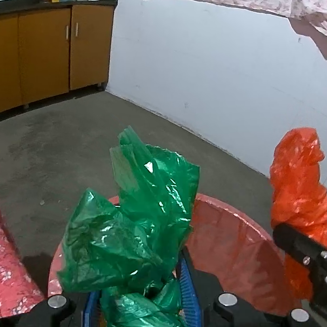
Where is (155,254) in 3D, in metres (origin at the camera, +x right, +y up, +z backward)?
(-0.003, -0.035, -0.089)

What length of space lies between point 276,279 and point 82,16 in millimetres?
1795

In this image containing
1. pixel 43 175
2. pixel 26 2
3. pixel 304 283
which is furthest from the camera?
pixel 26 2

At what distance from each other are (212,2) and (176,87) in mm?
597

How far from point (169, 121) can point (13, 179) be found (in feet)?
3.49

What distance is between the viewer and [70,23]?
1.39m

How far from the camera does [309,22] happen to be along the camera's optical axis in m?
0.84

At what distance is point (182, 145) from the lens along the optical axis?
1418 millimetres

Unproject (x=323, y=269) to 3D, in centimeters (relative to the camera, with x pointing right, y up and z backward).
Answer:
(9.1, -5.5, -10.5)

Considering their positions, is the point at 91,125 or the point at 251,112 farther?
the point at 91,125

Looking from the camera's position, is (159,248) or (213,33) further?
(213,33)

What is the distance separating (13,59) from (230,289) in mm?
1610

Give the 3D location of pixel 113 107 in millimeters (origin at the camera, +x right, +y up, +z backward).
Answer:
(-357, 407, -1712)

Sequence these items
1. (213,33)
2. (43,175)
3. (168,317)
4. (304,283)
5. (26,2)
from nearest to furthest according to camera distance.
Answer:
1. (168,317)
2. (304,283)
3. (43,175)
4. (213,33)
5. (26,2)

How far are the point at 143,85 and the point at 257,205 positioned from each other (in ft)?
3.69

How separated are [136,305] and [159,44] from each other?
161.2cm

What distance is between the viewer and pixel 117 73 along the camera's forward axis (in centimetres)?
181.7

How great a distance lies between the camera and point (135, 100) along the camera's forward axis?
1800 mm

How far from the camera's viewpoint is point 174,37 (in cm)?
137.2

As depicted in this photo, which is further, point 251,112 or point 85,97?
point 85,97

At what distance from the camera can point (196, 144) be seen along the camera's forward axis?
1461 millimetres

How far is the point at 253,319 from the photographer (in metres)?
0.06

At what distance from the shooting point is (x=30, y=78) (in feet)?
4.54
